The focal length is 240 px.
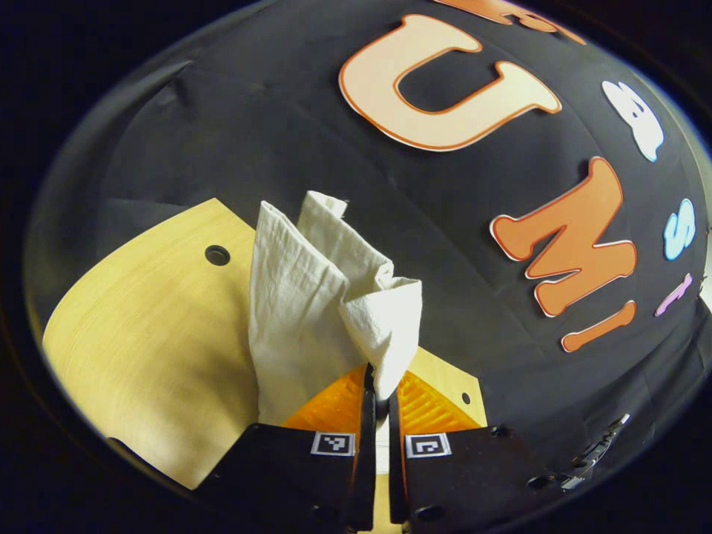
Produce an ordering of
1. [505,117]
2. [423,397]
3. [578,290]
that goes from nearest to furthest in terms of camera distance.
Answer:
1. [423,397]
2. [505,117]
3. [578,290]

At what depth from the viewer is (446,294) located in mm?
559

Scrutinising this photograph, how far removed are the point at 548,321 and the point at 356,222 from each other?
1.983 ft

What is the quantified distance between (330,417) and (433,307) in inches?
22.33

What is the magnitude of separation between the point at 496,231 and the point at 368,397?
1.420 feet

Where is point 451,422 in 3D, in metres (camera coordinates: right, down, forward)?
(0.036, 0.070, 0.069)

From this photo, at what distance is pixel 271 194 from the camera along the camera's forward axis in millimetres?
462

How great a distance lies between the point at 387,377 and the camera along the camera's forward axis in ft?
0.341

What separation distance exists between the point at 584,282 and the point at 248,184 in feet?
2.688

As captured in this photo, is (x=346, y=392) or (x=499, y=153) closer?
(x=346, y=392)

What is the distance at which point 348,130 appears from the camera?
35.0 centimetres

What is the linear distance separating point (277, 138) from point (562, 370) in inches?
46.72

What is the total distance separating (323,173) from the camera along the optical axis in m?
0.419

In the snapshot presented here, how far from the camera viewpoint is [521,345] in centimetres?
59.7

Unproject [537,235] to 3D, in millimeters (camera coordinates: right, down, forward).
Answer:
(358, -74, 368)

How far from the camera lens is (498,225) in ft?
1.279

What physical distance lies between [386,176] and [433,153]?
0.323 ft

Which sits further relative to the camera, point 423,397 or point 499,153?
point 499,153

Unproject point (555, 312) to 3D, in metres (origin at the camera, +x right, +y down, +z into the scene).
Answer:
(0.531, 0.139, 0.461)

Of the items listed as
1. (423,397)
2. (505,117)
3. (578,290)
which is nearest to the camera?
(423,397)

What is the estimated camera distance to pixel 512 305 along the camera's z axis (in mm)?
506

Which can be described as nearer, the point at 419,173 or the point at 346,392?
the point at 346,392

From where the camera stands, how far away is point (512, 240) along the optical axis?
1.306 ft
